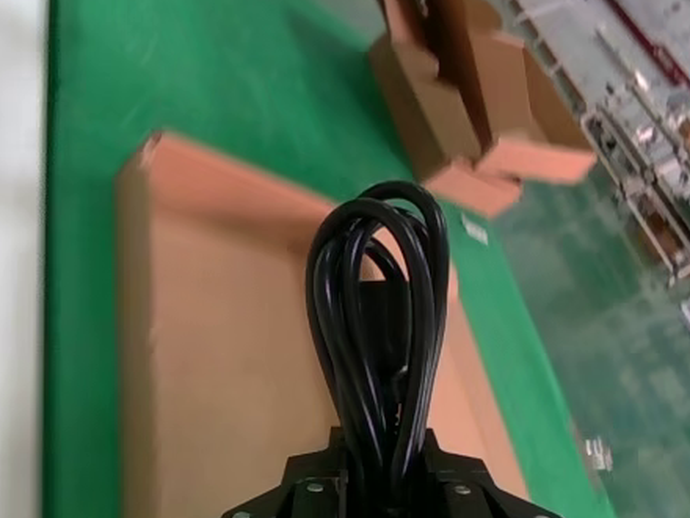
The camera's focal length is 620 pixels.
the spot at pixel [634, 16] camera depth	5205 millimeters.
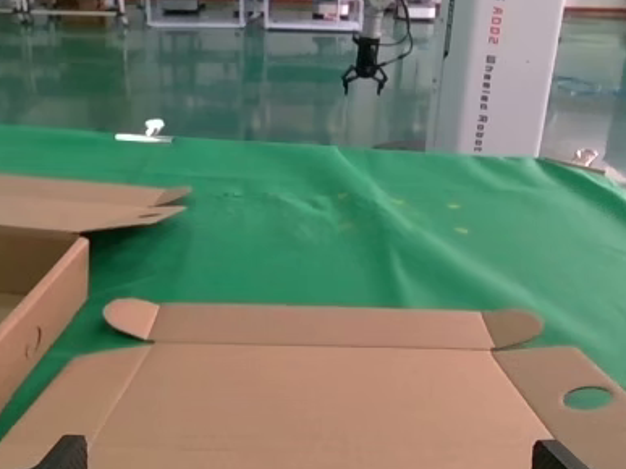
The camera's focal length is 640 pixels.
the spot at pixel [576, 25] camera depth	4727 millimeters.
